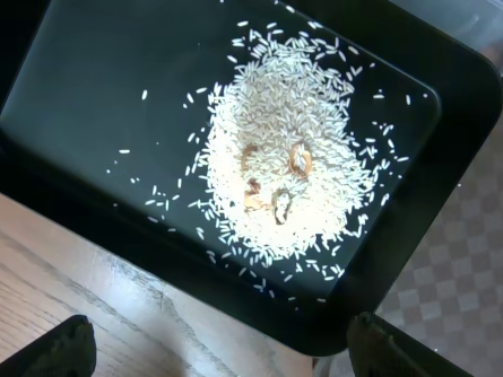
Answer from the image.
Prompt: Compute the lateral displacement of the shallow black tray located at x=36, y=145 from the center of the fingertips. Report lengths in centimetres.
Response: Left by 12.0 cm.

Prompt: How far must you still advance to be level with the shallow black tray (centimetres)?
Response: Roughly 16.3 cm.

